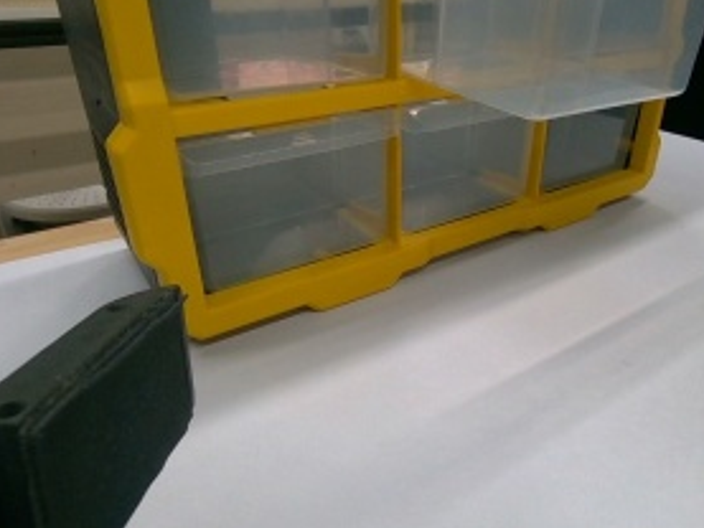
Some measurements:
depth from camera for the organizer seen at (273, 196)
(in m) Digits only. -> 0.284
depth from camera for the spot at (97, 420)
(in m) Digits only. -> 0.068
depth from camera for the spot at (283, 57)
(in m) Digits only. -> 0.257
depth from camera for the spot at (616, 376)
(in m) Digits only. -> 0.255
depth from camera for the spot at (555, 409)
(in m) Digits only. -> 0.238
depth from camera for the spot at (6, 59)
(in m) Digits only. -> 1.176
